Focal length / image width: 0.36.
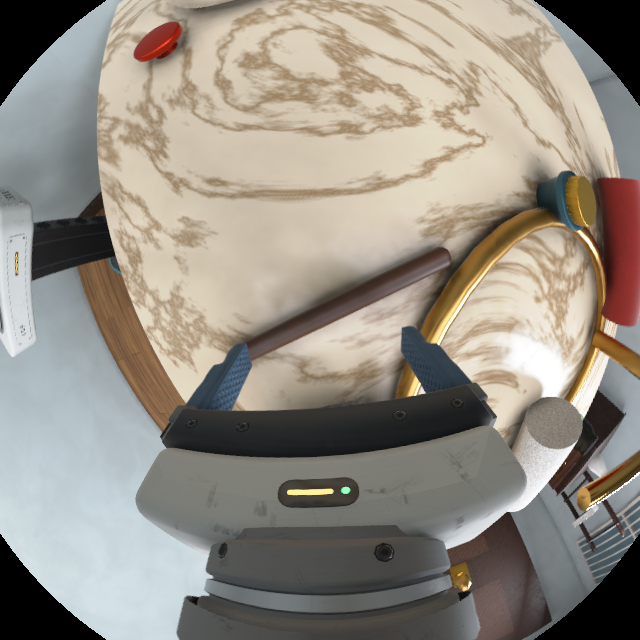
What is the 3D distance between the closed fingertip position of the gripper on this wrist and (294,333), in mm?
50

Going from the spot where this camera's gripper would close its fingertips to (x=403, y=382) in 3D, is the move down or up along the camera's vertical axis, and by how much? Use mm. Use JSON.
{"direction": "down", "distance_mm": 45}

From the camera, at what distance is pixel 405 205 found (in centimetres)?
18.1

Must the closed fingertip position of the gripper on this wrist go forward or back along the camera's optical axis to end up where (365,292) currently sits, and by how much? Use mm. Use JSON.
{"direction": "forward", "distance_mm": 29}

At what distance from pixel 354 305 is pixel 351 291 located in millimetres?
12

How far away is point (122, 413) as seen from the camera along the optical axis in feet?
3.98

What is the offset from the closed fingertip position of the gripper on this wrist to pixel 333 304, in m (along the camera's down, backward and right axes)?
(-0.033, -0.034, 0.008)

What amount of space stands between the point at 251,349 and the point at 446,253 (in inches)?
7.83

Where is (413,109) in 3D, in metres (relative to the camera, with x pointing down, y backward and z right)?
(-0.201, -0.143, 0.089)

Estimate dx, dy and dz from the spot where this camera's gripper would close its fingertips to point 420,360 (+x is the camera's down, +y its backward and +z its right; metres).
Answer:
(0.003, 0.041, 0.054)

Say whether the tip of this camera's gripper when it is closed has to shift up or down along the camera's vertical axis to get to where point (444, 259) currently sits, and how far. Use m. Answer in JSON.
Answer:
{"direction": "up", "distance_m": 0.073}

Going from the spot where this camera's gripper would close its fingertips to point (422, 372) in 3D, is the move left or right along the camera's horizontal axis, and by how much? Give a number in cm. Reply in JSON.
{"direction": "right", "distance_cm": 5.5}

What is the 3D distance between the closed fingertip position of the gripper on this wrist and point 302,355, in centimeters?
7.7

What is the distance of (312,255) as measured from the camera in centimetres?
19.9

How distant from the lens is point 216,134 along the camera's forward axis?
0.15m

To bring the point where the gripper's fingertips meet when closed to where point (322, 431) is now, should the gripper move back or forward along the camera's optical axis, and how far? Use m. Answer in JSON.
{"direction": "back", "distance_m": 0.099}

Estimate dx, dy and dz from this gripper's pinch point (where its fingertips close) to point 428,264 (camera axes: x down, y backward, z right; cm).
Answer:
(-6.8, -1.8, 9.0)

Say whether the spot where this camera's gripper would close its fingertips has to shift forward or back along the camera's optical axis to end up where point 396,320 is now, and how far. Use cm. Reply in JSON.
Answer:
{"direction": "forward", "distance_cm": 5.8}

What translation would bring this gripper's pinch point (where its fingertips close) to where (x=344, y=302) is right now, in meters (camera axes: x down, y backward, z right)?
(-0.035, -0.032, 0.018)

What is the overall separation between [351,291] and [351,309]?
15mm
